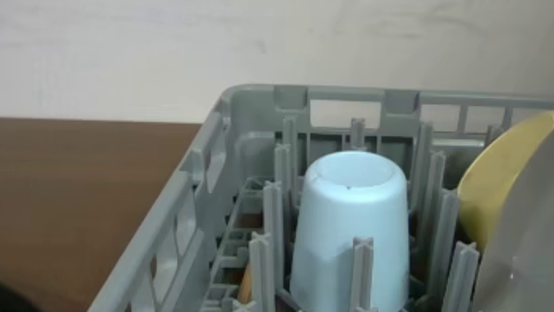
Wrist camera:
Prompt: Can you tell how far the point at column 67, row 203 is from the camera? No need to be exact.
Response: 487 millimeters

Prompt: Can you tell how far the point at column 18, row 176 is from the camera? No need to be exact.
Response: 533 millimeters

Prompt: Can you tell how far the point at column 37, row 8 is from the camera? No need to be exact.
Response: 607 millimeters

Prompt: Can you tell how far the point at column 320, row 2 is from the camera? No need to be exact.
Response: 572 millimeters

